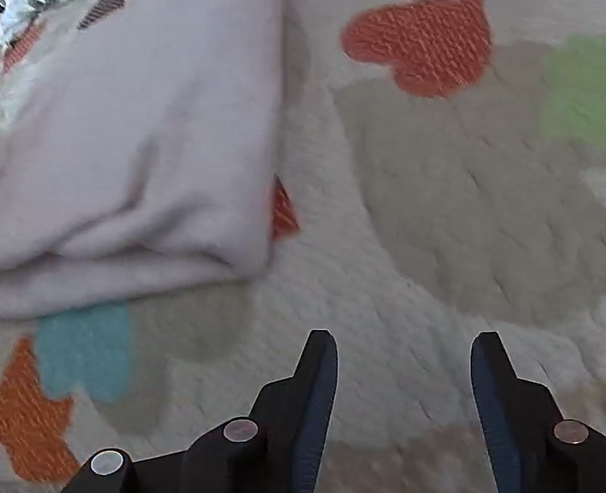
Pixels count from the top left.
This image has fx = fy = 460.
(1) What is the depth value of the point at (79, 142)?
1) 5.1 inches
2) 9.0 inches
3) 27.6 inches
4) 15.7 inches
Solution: 2
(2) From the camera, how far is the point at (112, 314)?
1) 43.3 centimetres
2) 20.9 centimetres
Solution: 2
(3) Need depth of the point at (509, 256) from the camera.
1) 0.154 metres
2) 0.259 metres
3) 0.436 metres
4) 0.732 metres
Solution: 1
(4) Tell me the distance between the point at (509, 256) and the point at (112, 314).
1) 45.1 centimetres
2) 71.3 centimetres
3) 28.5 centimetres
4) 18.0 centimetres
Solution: 4
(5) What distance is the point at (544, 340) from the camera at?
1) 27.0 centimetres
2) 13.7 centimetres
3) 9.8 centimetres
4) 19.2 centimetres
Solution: 2
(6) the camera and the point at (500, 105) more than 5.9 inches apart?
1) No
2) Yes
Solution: 2
